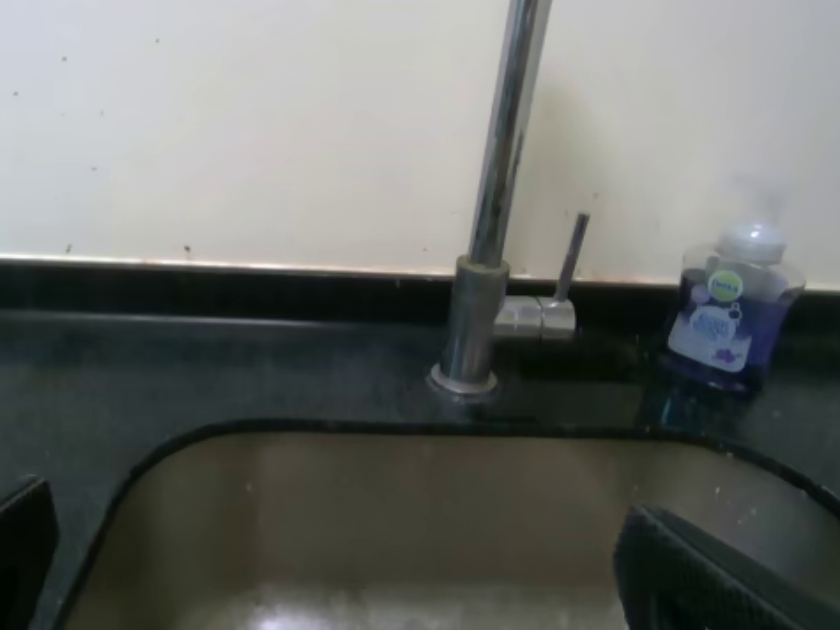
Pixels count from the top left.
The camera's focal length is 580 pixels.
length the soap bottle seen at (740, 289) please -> Around 0.101 meters, longest side.
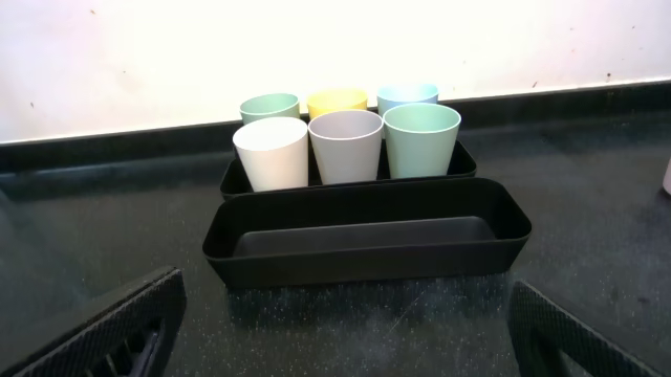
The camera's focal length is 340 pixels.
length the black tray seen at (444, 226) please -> Around 0.271 meters, longest side.
